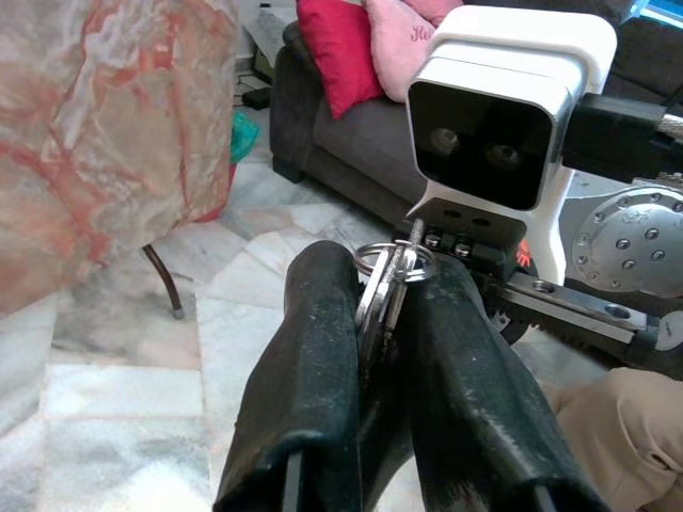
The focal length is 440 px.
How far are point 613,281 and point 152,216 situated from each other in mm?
871

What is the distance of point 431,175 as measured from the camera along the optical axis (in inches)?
5.67

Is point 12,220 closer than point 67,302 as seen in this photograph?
Yes

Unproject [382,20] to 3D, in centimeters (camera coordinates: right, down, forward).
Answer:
(10.5, -69.5, 125.2)

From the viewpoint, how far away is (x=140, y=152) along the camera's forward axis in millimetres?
792

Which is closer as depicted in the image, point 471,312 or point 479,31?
point 471,312

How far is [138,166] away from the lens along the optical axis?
0.802m

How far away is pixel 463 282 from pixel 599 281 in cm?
15.8

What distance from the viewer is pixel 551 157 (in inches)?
4.44

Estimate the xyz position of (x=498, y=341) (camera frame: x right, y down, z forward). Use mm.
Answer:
(24, 13, 68)

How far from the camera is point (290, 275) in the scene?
0.087 meters

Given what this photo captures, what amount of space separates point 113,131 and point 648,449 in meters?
0.971

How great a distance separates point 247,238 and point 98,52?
29.37 inches

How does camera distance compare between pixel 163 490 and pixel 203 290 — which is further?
pixel 203 290

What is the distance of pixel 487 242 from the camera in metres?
0.138

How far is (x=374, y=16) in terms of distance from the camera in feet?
4.145

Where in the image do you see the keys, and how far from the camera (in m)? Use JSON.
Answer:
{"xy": [385, 281], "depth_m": 0.084}

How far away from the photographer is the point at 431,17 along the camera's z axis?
4.414ft
